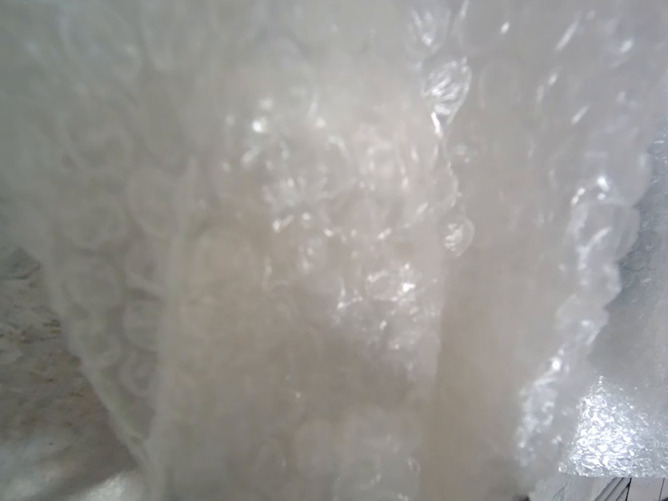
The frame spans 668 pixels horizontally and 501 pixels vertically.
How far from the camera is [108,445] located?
94mm

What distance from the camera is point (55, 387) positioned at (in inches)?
3.42

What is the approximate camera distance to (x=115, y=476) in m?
0.096

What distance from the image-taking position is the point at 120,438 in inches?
3.77

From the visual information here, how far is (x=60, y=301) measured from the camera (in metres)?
0.086

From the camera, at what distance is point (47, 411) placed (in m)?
0.086

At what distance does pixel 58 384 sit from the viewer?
87 mm
